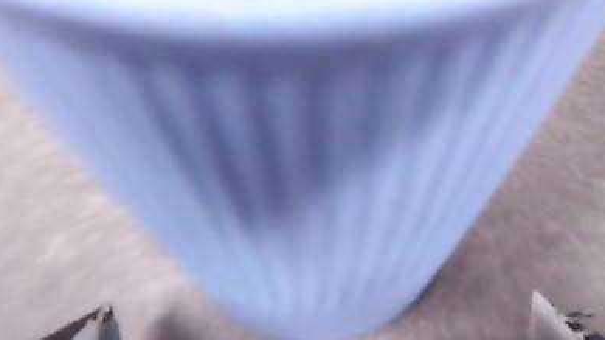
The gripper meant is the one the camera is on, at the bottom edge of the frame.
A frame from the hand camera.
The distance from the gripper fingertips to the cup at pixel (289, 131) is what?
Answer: Close to 86 mm.
